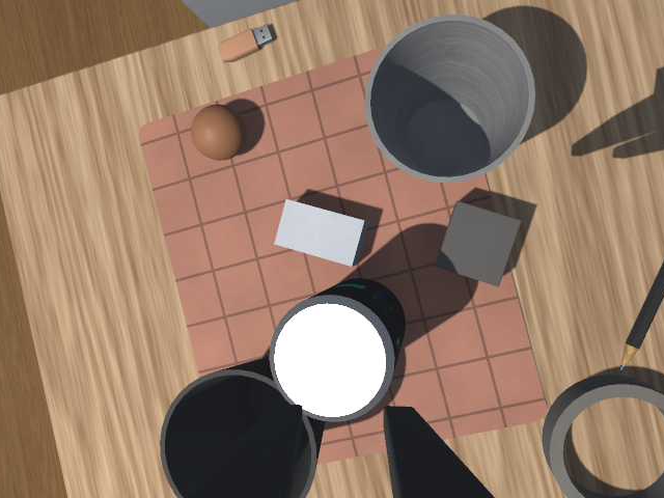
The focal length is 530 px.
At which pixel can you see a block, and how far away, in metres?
(321, 232), 0.366 metres

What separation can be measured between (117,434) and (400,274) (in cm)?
26.2

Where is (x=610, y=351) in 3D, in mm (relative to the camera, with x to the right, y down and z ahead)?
(192, 70, 359)

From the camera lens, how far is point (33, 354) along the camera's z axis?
4.912ft

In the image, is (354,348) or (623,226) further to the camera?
(623,226)

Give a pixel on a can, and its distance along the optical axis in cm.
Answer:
(338, 350), 26.8 cm

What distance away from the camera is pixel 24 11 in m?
1.479

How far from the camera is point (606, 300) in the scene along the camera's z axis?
35.9 cm

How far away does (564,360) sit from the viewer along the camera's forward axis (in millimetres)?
365

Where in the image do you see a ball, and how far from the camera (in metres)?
(219, 132), 0.366 metres

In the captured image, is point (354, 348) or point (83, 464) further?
point (83, 464)

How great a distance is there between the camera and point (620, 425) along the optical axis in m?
0.359

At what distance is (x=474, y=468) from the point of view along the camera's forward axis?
0.378m

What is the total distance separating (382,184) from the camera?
1.260 feet

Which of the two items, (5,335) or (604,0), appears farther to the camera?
(5,335)

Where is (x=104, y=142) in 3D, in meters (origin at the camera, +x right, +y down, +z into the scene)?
(-0.182, -0.085, 0.427)

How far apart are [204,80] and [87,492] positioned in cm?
34.5

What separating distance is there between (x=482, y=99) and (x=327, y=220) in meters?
0.129

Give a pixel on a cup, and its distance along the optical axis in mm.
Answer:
[449, 99], 367 mm

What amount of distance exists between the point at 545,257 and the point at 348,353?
0.585 ft

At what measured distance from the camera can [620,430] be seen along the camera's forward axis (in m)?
0.359
